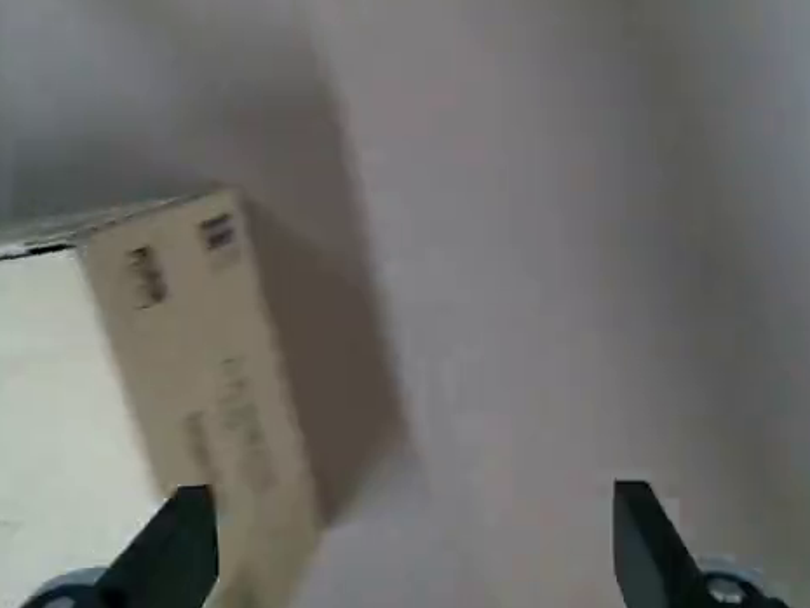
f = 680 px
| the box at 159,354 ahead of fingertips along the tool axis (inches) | 11.0 |
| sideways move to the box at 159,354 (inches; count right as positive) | -7.4 |
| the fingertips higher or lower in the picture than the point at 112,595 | higher |
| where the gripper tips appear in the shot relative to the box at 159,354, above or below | below |
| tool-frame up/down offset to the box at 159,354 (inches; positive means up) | -1.8 |
